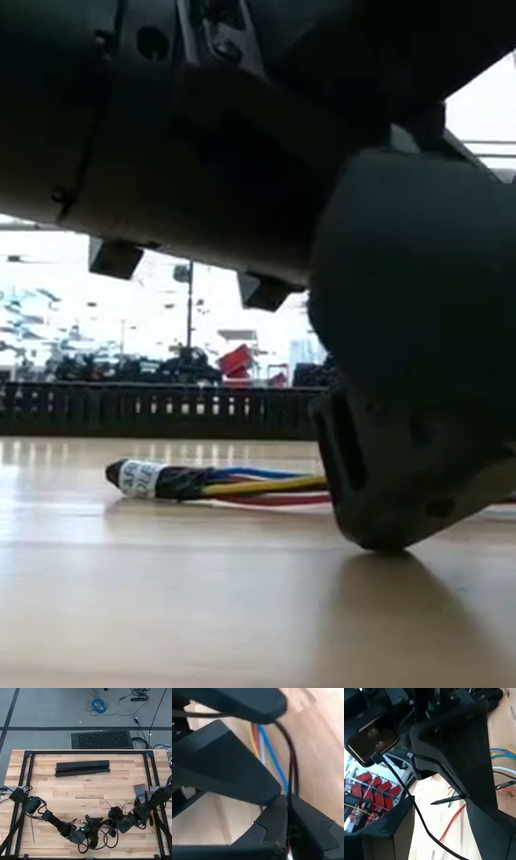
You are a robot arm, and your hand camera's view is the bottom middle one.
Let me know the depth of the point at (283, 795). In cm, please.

approx. 10.1 cm

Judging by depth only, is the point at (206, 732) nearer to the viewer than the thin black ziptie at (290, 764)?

yes

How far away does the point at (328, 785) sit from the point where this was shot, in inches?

approx. 6.0 in

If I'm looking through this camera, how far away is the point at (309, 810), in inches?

approx. 3.3 in

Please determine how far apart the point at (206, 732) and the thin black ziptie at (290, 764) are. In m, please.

approx. 0.065 m

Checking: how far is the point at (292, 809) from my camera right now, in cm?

approx. 8.7 cm

